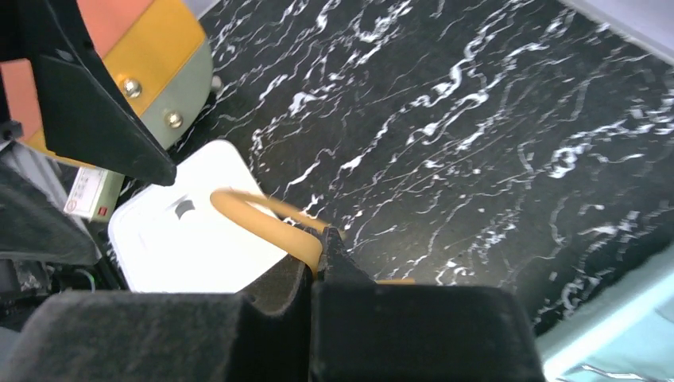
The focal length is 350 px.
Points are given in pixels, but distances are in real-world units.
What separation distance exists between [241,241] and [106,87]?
0.301 m

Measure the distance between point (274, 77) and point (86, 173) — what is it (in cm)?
30.9

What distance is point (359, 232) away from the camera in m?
0.430

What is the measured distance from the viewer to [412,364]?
0.030 metres

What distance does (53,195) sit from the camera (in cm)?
55.1

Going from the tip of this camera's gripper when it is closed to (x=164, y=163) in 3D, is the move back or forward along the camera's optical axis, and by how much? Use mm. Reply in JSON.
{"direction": "forward", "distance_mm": 46}

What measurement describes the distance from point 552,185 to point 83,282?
612 mm

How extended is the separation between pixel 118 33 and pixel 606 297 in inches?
22.55

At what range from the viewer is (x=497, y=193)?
0.410 meters

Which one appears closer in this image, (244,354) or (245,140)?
(244,354)

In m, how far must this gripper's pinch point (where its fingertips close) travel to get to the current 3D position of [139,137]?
0.119

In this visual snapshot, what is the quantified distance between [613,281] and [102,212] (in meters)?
0.649

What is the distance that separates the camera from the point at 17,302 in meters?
0.364

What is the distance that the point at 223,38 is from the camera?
0.557 m

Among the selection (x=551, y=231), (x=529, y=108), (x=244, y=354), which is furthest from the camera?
(x=529, y=108)

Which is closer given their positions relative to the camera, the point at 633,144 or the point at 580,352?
the point at 580,352

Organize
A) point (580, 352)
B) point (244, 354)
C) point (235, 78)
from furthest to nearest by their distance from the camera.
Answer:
point (235, 78) → point (580, 352) → point (244, 354)

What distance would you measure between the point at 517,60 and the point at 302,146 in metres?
0.307

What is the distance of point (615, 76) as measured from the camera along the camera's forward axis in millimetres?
418

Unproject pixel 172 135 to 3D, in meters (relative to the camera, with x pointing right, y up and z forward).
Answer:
(-0.234, 0.083, 0.484)

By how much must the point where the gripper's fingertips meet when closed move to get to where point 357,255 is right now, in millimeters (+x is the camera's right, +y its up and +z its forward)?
(32, -57, 275)

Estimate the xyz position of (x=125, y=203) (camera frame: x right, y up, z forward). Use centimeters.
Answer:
(-30.4, -1.2, 49.1)

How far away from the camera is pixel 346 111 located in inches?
18.83

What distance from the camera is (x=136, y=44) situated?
37.1 centimetres

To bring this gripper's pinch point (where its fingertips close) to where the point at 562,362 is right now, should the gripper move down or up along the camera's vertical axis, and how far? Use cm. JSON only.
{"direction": "down", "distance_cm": 9.7}

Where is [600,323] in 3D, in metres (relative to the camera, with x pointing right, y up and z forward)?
(0.181, -0.089, 0.235)

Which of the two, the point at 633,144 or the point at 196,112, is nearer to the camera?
the point at 633,144
